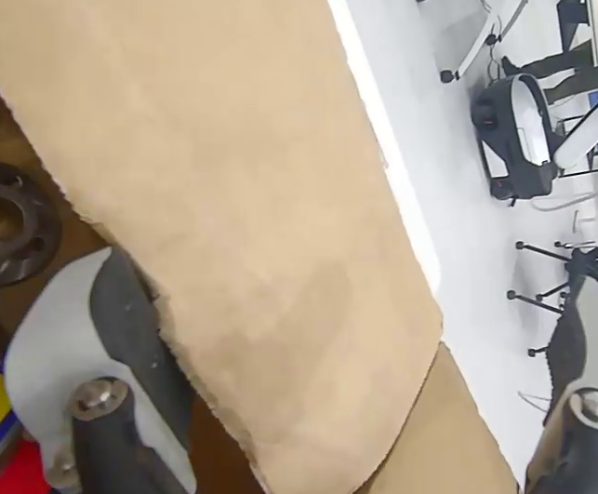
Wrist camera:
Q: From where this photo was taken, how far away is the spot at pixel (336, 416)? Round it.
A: 6 in.
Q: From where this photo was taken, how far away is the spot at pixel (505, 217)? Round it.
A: 109 in.
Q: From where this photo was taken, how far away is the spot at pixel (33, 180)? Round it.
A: 9 in.
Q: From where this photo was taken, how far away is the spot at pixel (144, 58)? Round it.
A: 4 in.
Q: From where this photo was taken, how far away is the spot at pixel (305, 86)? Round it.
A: 6 in.
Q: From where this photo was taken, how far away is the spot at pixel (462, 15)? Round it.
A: 101 in.
